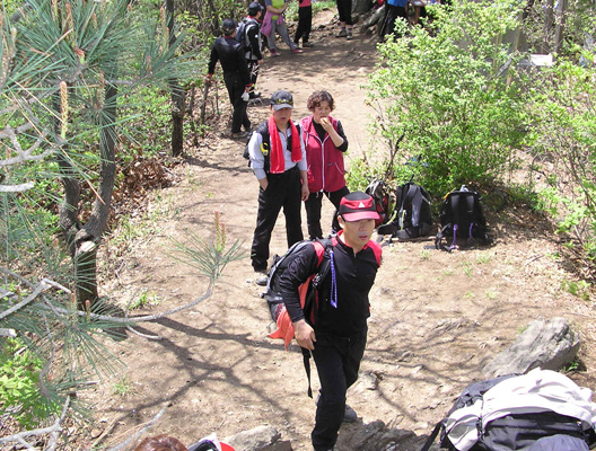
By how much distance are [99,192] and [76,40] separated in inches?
110

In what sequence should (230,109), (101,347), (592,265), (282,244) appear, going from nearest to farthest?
(101,347)
(592,265)
(282,244)
(230,109)

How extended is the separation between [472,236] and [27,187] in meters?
5.22

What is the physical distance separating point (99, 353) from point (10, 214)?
0.82 m

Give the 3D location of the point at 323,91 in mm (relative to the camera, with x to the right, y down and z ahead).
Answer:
(234, -1233, 5826)

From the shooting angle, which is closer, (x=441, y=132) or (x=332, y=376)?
(x=332, y=376)

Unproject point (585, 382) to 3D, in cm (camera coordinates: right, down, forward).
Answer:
(208, 114, 459)

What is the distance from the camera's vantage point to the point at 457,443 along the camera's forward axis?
290 cm

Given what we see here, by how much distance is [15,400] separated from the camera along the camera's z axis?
3.26 metres

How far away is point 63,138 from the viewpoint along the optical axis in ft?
7.49

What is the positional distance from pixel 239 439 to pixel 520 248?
3685mm

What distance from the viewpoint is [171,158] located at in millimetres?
9415

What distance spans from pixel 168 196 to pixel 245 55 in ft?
8.39

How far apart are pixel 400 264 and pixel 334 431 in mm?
2721

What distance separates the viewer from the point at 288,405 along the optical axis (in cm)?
458

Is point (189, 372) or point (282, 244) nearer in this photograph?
point (189, 372)

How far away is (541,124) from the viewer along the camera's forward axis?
20.9 ft

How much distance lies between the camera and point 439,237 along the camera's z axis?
643 centimetres

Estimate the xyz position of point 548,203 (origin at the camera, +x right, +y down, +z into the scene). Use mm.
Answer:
(2497, -220, 6322)

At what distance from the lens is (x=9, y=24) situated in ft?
8.60

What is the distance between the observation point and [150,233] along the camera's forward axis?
7.46 meters

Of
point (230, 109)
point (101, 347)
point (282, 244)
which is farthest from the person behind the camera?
point (230, 109)

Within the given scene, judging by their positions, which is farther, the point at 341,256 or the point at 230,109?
the point at 230,109
